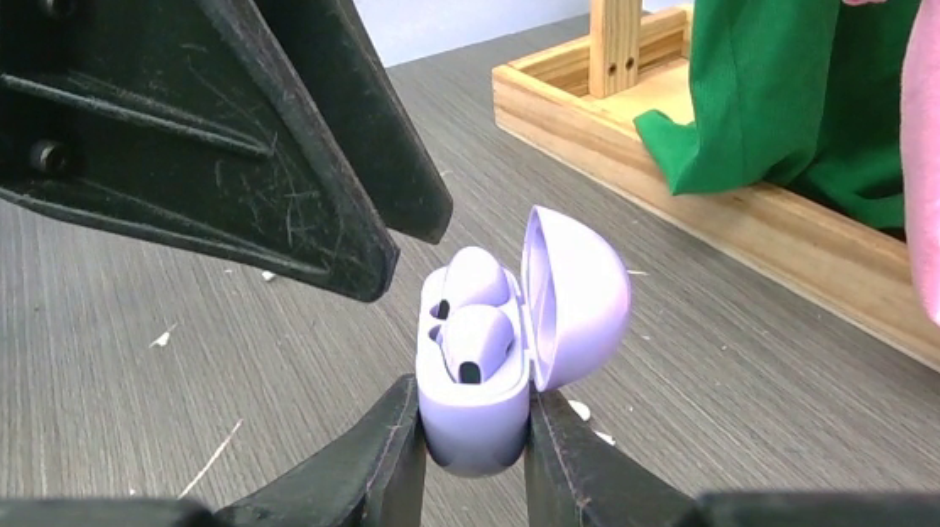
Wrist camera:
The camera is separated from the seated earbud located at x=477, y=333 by 11.5cm.
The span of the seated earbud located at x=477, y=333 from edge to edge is 1.3cm.
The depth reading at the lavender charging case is 11.1cm.
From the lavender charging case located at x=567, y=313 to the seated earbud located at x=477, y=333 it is 1.6cm.
